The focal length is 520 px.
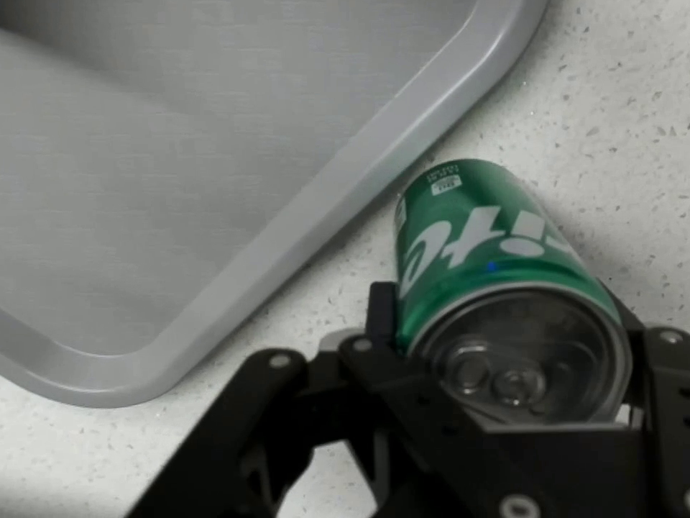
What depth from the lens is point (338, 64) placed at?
0.647 feet

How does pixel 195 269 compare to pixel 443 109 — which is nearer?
pixel 443 109

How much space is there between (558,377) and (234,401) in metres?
0.08

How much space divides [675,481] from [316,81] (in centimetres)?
17.3

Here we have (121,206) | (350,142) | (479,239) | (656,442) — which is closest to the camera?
(656,442)

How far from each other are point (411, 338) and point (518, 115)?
0.12 m

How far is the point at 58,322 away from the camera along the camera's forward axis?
0.864ft

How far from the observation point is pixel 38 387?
263 mm

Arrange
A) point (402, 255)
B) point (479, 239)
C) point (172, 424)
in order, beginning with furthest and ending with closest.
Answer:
1. point (172, 424)
2. point (402, 255)
3. point (479, 239)

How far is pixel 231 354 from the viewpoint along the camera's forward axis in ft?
0.88

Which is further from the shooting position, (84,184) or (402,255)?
(84,184)

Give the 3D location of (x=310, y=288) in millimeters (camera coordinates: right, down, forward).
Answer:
(-16, 14, 247)

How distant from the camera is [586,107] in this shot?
19.9 centimetres

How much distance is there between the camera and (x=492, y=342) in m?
0.13

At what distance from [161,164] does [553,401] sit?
0.571ft

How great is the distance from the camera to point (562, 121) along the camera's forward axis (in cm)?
20.2

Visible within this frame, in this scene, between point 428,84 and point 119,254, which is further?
point 119,254

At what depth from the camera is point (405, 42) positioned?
19.1 cm

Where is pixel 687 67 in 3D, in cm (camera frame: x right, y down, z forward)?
(13.0, -7.3, 18.9)

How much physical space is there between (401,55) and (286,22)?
4.3 centimetres

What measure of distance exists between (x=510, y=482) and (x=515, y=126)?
0.536 feet

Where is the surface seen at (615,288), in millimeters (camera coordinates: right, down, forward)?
(125, 13, 233)

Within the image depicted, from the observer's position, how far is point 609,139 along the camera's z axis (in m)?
0.20
